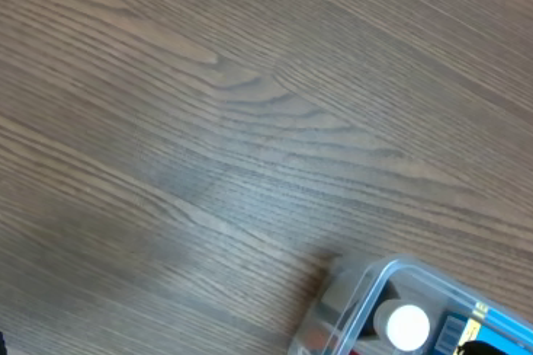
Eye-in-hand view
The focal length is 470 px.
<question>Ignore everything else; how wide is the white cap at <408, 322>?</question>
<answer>about 3cm</answer>
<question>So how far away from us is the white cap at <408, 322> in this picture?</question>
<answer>about 30cm</answer>
